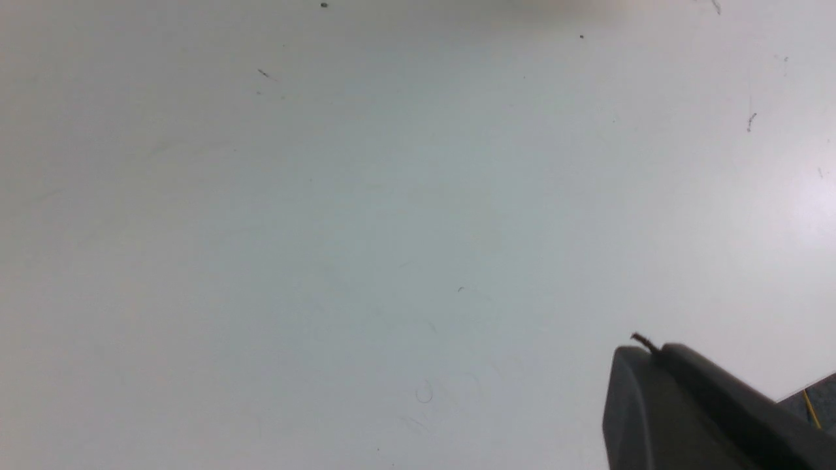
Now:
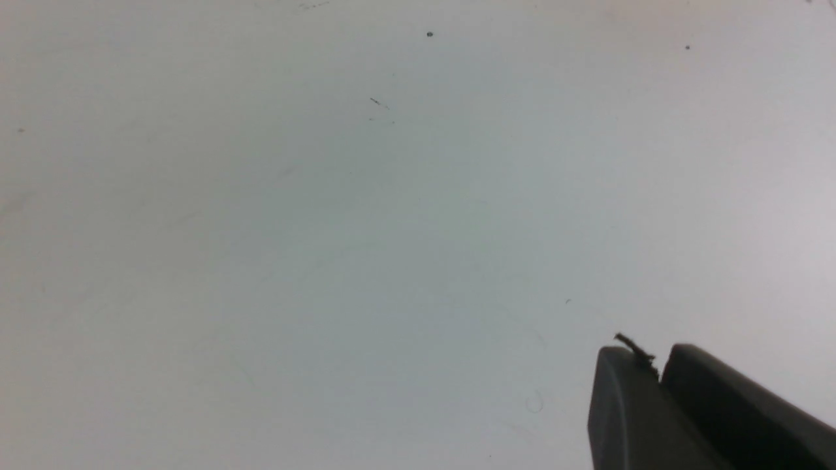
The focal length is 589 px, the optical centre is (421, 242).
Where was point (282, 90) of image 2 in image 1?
[158, 52]
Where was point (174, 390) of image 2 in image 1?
[26, 379]
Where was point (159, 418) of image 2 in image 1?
[8, 410]
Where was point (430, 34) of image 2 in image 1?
[325, 6]
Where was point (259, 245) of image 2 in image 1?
[128, 220]
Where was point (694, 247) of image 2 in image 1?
[579, 230]
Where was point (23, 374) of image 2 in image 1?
out of view
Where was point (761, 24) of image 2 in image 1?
[649, 17]
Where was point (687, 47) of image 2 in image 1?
[581, 36]
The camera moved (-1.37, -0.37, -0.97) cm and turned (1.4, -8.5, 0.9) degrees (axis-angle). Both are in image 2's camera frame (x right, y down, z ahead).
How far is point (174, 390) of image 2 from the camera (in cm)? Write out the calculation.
Same point in image 1: (26, 379)
Lens distortion: small
Without the rotation = (26, 379) rotated by (-1.4, 8.5, -0.9) degrees = (142, 388)
Shift in x = 142 − 174 = -32 px
Pixels from centre = 142 − 421 = -279 px
Depth = (focal length × move right − pixels from centre × move ahead) / shift = (589 × (-1.37) − (-279) × (-0.97)) / (-32) = (-806.93 − 270.63) / (-32) = -1077.56 / (-32) = 33.7 cm
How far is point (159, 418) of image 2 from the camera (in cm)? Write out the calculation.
Same point in image 1: (8, 410)
Lens distortion: small
Without the rotation = (8, 410) rotated by (-1.4, 8.5, -0.9) degrees = (127, 416)
Shift in x = 127 − 159 = -32 px
Pixels from centre = 127 − 421 = -294 px
Depth = (focal length × move right − pixels from centre × move ahead) / shift = (589 × (-1.37) − (-294) × (-0.97)) / (-32) = (-806.93 − 285.18) / (-32) = -1092.11 / (-32) = 34.1 cm
